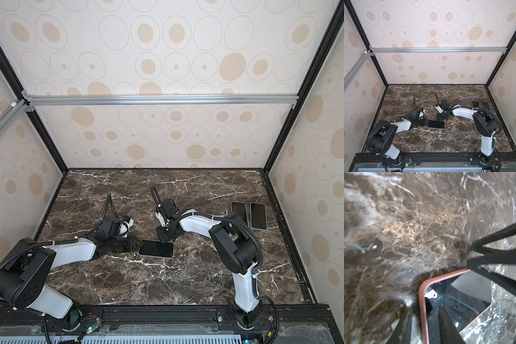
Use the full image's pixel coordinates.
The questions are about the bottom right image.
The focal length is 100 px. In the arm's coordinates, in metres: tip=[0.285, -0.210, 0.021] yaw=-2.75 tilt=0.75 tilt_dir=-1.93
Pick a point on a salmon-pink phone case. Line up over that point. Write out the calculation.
Salmon-pink phone case: pixel (421, 306)
Going straight down, the gripper lands at: (422, 312)
Offset right in the picture ~ 0.001 m
Offset up in the picture ~ 0.005 m
Picture right, in the arm's axes = (cos(yaw), sin(yaw)) = (cos(-2.75), sin(-2.75)) = (-0.924, -0.382)
Picture up, in the arm's axes = (-sin(yaw), cos(yaw)) = (0.382, -0.924)
Move = offset right * picture right + offset up * picture up = 0.001 * (-0.924, -0.382) + 0.005 * (0.382, -0.924) = (0.001, -0.005) m
New position = tip + move = (0.285, -0.210) + (0.001, -0.005) = (0.286, -0.215) m
Length of the move = sqrt(0.001**2 + (-0.005)**2) = 0.005 m
Already lined up (within 0.02 m)? 0.005 < 0.02, so yes
